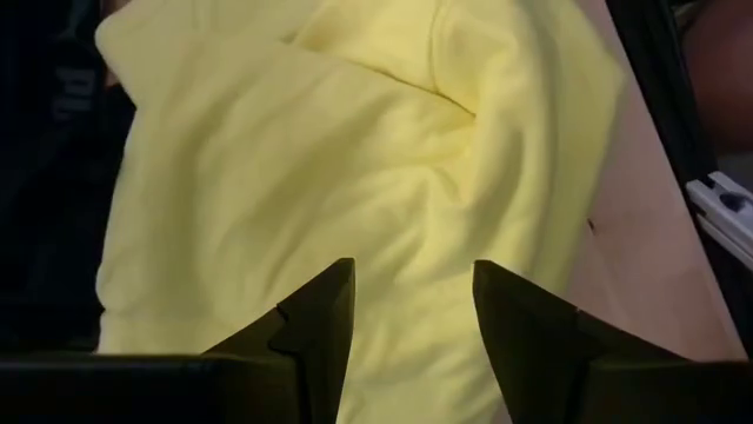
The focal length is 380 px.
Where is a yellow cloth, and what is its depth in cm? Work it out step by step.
Location: (370, 130)
Edges: (112, 211), (586, 211)
Apparent size = 586 - 112 = 474 px
Actual size ≈ 20.4 cm
Distance from the camera = focal length · actual size / apparent size = 380 · 20.4 / 474 = 16.4 cm
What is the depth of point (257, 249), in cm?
17.5
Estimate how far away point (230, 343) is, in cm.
6.3
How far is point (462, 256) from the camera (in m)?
0.16
